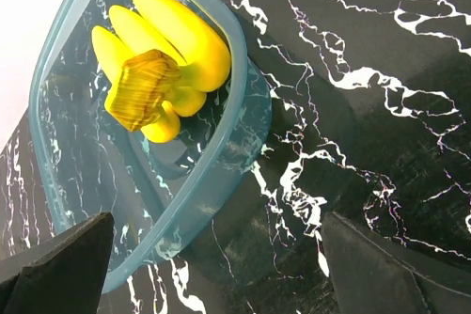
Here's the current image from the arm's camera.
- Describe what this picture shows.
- A yellow bunch of bananas, apparently a toy, sits in a translucent blue-green container on a black marbled surface with white veins, with dark gripper fingers at the lower edges.
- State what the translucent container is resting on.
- The container is on a black marbled surface with white veins.
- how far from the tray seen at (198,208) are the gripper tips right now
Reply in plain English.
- From the end effector fingertips to the tray seen at (198,208) it is 4.4 inches.
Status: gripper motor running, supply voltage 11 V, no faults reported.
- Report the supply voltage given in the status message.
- 11 V
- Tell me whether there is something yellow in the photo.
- Yes, there is.
